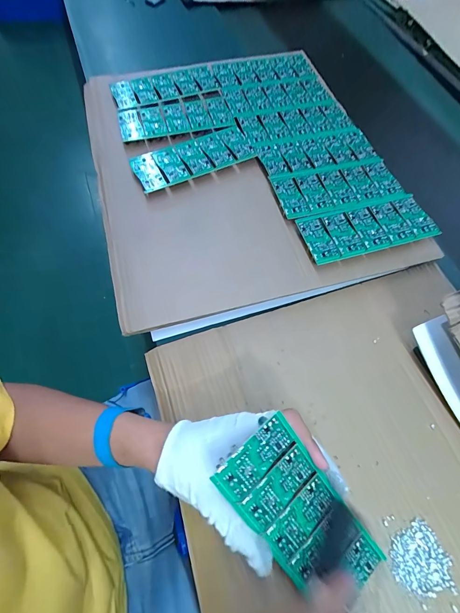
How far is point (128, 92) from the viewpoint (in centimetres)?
52.7

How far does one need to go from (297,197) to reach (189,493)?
0.372 metres

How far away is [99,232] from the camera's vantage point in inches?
56.48

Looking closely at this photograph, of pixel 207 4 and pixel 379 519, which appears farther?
pixel 207 4

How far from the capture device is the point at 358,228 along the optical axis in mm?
408

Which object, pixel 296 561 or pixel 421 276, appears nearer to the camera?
pixel 296 561

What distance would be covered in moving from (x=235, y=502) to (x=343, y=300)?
26.8 cm

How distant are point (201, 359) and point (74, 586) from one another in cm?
25.4

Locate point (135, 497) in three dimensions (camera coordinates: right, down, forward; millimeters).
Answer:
(-131, 266, 431)

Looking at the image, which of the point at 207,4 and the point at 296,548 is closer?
the point at 296,548

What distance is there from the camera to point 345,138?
1.591 feet

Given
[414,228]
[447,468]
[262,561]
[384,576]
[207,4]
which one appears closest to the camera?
[262,561]

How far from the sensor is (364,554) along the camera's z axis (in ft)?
0.894

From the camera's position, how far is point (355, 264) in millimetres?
399

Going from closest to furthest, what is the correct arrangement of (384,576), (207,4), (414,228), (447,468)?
1. (384,576)
2. (447,468)
3. (414,228)
4. (207,4)

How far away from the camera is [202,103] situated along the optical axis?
20.43 inches

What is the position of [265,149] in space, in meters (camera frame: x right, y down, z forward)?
(0.054, -0.237, 0.467)

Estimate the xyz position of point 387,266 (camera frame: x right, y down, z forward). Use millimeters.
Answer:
(205, -52, 401)

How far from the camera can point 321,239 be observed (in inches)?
15.55

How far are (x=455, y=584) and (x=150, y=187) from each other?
21.49 inches

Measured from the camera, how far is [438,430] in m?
0.331

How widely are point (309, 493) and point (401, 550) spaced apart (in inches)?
4.60

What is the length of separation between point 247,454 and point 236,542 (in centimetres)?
6.8
